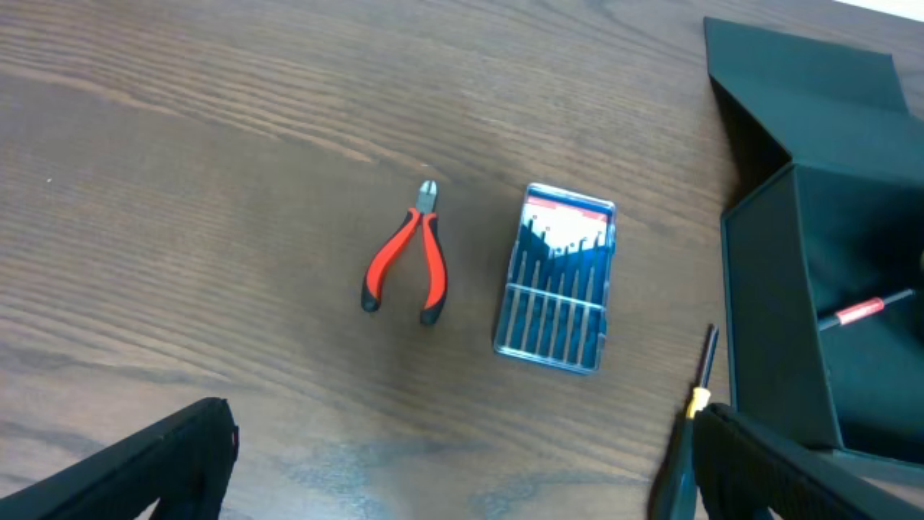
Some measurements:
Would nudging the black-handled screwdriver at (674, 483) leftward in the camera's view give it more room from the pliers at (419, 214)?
no
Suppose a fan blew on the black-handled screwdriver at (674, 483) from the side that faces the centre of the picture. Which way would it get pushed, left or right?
right
